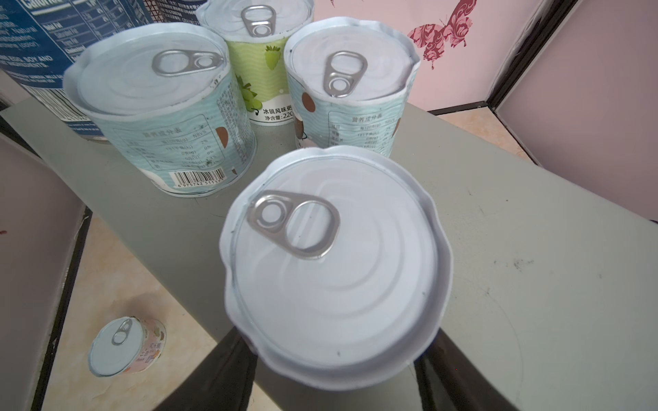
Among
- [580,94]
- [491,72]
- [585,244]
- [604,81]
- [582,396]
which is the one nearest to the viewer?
[582,396]

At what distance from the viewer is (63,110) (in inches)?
5.61

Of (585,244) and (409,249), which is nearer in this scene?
(409,249)

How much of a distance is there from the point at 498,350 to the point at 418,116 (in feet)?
0.513

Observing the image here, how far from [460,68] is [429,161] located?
66.4 cm

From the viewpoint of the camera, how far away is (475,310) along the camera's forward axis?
123 millimetres

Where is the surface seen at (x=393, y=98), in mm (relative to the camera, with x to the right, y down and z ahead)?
(29, -44, 111)

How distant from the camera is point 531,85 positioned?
26.46 inches

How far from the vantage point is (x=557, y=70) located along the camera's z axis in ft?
1.976

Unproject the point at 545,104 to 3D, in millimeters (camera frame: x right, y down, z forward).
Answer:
(598, -239, 644)

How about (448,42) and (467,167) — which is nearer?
(467,167)

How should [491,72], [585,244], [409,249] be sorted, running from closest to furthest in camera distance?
1. [409,249]
2. [585,244]
3. [491,72]

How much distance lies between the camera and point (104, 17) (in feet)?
0.393

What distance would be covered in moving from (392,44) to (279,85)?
7.5 cm

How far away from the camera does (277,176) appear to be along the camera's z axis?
9.6cm

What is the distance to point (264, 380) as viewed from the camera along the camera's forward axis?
0.348 ft

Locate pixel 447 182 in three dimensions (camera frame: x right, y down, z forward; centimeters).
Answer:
(8.1, -0.9, 16.3)

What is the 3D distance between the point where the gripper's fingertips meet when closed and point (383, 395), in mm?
43

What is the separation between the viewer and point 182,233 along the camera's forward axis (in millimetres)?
138

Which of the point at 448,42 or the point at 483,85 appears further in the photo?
the point at 483,85

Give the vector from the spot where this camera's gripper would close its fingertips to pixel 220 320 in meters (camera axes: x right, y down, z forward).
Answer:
(-0.057, 0.009, 0.023)

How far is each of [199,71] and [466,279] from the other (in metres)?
0.178

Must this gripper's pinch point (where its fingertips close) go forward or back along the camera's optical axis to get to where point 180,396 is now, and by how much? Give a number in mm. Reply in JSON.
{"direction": "back", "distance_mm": 37}

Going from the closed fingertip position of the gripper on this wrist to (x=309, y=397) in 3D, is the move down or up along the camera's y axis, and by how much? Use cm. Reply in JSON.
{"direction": "down", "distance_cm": 3.5}

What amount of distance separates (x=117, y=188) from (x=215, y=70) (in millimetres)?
103

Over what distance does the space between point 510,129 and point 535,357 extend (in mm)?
854

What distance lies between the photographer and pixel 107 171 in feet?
0.512
